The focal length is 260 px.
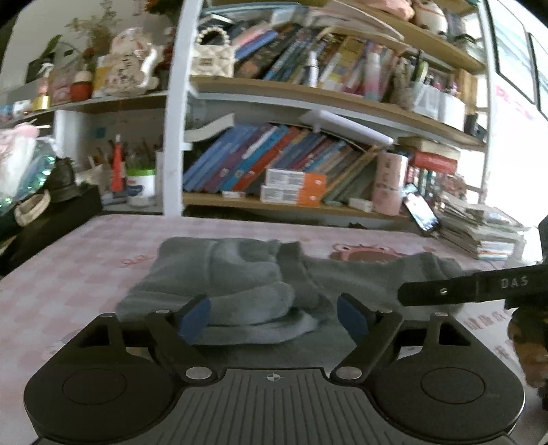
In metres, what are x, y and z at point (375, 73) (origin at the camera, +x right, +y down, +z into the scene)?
(0.268, -0.431, 0.540)

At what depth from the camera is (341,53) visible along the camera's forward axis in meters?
0.549

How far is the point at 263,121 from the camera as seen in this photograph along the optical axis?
701 millimetres

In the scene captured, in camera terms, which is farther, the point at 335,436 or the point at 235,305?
the point at 235,305

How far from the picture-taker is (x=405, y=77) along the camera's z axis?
21.32 inches

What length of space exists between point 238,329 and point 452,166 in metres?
0.876

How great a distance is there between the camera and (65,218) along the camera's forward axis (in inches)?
15.71

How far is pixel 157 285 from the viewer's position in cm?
19.8

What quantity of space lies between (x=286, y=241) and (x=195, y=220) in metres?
0.208

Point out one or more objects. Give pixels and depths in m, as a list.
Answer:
- phone [421, 212]: 0.641 m
- pink checked tabletop [86, 260]: 0.310 m
- bookshelf [291, 208]: 0.610 m
- grey knit garment [240, 274]: 0.217 m

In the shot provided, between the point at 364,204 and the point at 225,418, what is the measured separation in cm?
64.3

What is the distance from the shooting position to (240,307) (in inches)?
7.15

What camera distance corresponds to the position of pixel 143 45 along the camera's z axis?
401 mm

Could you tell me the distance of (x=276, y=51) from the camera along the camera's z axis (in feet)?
1.739

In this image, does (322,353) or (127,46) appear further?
(127,46)

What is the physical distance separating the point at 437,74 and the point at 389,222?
53.5 centimetres

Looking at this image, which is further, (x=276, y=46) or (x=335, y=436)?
(x=276, y=46)

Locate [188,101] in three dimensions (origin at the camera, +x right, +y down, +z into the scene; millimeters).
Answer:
(-241, -377, 617)
